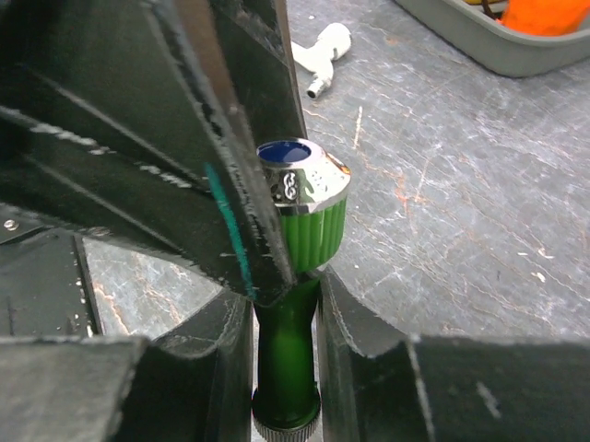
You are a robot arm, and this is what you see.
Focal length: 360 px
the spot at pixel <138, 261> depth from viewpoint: 33.3 cm
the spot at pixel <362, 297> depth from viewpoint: 30.4 cm
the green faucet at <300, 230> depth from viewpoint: 9.5 cm
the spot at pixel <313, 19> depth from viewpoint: 52.3 cm
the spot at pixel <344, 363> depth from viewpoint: 6.2 cm
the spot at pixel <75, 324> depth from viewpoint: 30.3 cm
